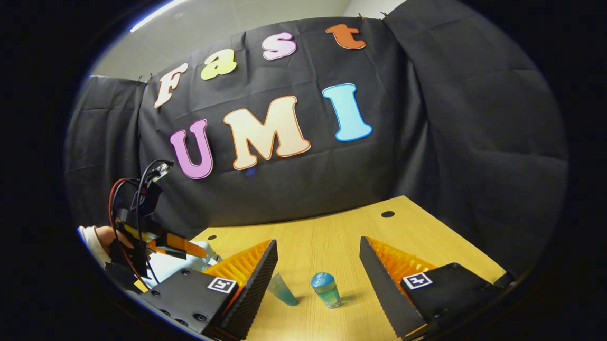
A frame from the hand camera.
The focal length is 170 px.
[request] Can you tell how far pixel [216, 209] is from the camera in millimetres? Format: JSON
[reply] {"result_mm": 818}
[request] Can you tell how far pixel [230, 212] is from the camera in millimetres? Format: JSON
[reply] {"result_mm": 817}
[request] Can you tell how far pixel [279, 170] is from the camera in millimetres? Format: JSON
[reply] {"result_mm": 753}
